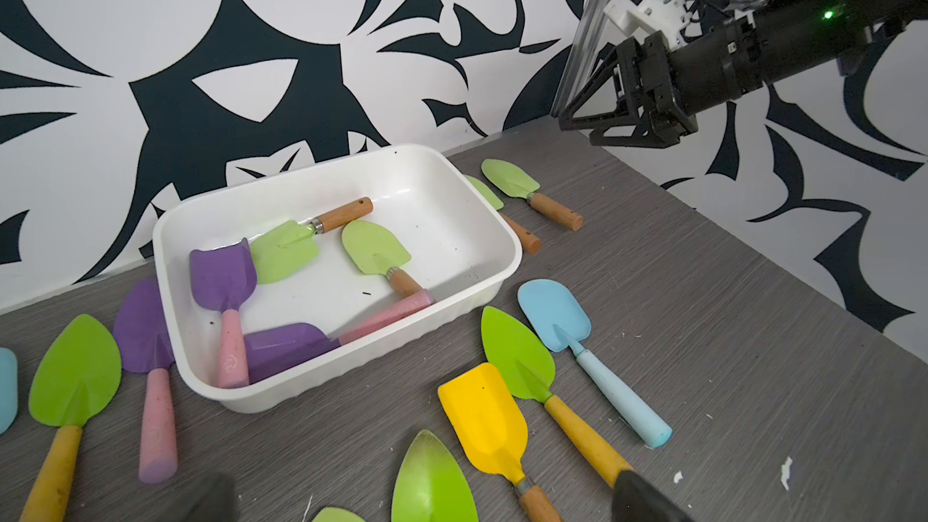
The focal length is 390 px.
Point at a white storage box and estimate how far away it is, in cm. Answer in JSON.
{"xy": [459, 240], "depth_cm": 51.2}
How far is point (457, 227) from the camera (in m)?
0.51
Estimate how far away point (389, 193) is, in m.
0.56
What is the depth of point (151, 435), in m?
0.31
